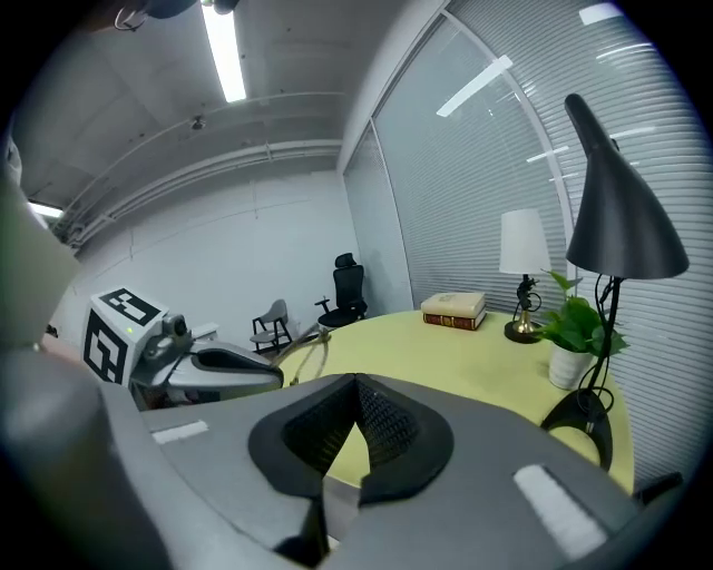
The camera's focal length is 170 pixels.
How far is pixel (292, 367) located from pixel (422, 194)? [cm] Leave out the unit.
121.4
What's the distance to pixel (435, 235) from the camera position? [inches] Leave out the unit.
39.7
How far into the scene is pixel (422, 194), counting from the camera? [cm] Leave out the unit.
100.1
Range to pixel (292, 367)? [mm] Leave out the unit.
532
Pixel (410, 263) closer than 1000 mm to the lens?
Nope
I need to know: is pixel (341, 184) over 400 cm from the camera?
Nope
